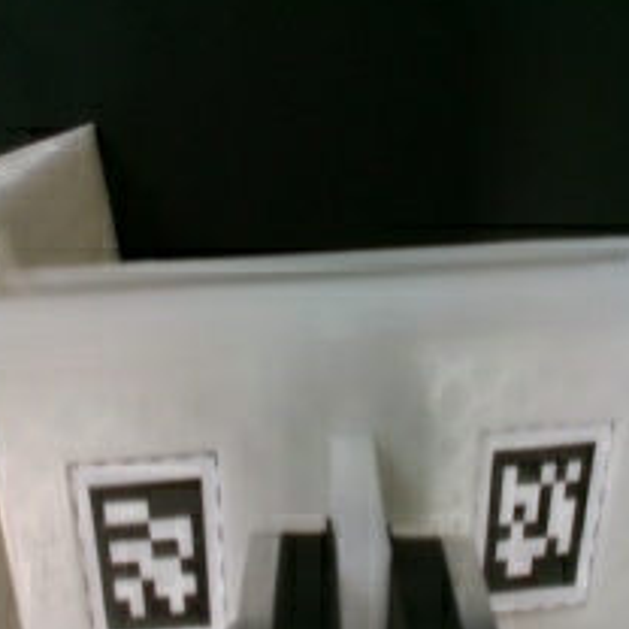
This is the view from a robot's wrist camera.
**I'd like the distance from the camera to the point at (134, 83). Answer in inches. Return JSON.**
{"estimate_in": 5}

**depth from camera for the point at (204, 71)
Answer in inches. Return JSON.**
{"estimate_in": 5}

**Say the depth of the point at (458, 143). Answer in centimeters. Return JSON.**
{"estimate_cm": 14}

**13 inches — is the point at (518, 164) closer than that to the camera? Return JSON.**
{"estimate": true}

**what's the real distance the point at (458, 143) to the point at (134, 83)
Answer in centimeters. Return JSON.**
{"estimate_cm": 9}

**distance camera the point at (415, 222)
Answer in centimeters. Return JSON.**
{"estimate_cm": 14}

